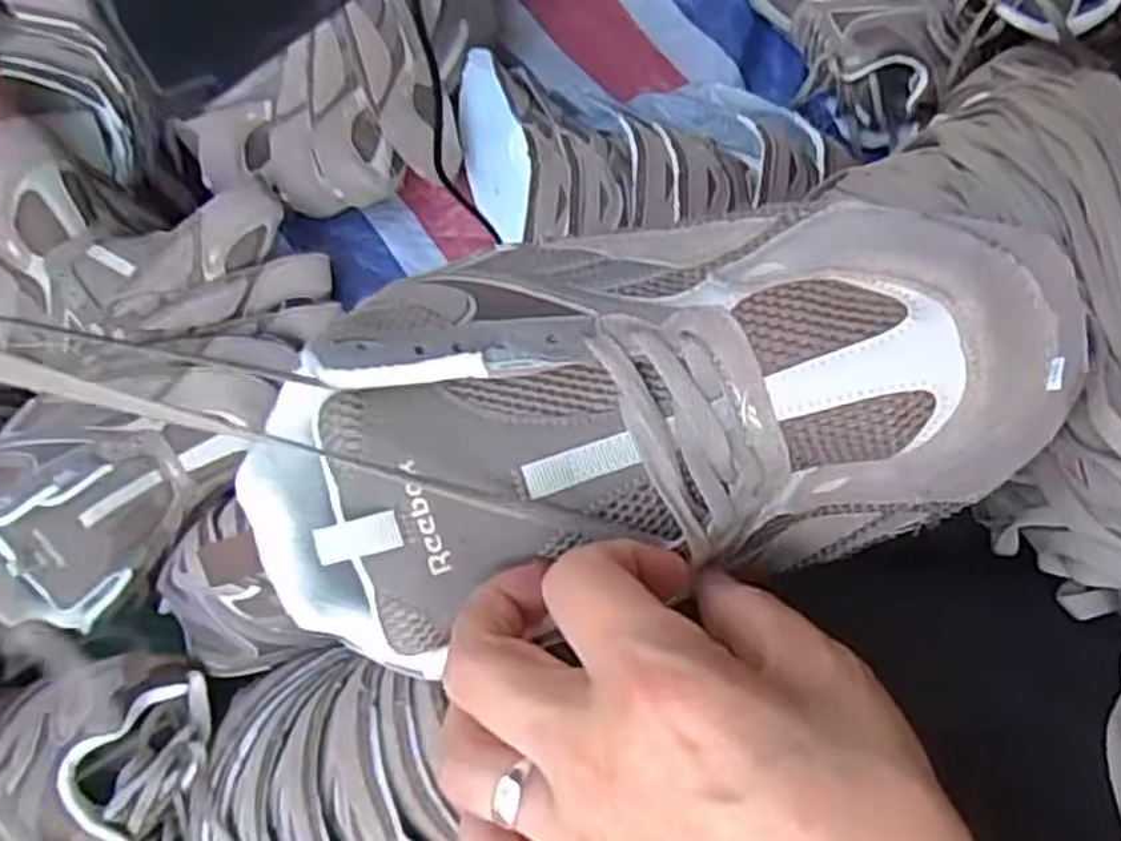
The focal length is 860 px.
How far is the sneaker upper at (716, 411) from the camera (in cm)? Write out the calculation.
Opposite edges: (253, 528), (1079, 283)
Physical span ≈ 27.7 cm
Apparent span = √((1079 − 253)² + (528 − 283)²) = 862 px
Depth = focal length × physical span ÷ apparent span = 860 × 27.7 ÷ 862 = 27.6 cm
